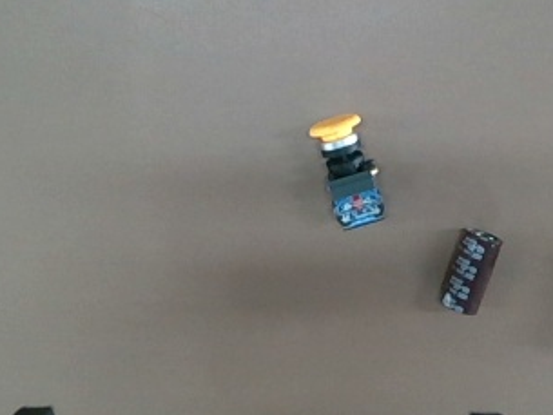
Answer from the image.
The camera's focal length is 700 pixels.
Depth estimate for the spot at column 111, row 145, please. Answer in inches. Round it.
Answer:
21 inches
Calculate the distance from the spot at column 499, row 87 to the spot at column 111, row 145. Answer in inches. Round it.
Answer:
12 inches
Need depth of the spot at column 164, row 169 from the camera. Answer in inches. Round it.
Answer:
21 inches
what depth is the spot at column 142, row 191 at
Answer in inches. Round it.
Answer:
21 inches
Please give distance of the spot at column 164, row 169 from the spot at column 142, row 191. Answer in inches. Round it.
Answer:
1 inch
